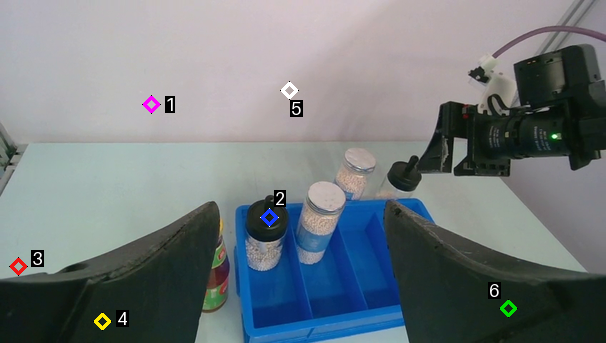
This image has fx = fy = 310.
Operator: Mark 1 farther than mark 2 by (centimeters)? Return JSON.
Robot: {"estimate_cm": 16.9}
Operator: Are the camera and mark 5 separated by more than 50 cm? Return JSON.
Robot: {"estimate": true}
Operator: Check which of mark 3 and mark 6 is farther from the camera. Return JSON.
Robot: {"estimate": "mark 3"}
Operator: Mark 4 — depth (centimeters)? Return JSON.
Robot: {"estimate_cm": 6.1}
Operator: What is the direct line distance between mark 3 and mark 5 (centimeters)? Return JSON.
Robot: {"estimate_cm": 54.3}
